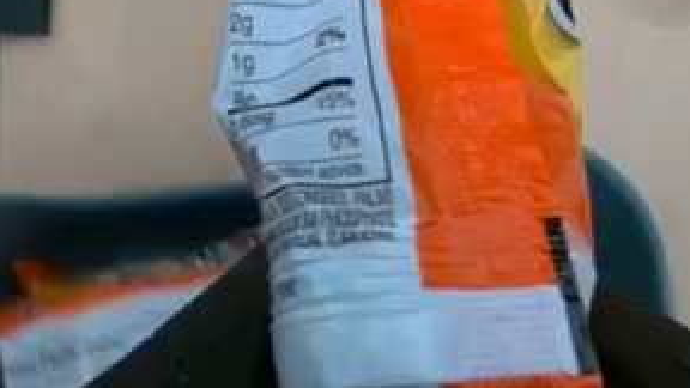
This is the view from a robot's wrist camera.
> Quick one: depth of pixel (494,286)?
Maybe 6.9 centimeters.
> I'm trying to figure out how much farther back pixel (97,73) is than pixel (305,233). Any idea?
20.9 centimeters, approximately.
> How far off is pixel (648,185) from whoever took this picture?
I'd estimate 28.6 centimeters.
> how far apart pixel (305,233) and pixel (13,317)
Straight line: 17.7 centimeters.
> Which of these two is further from the camera: pixel (65,44), pixel (283,188)?
That's pixel (65,44).
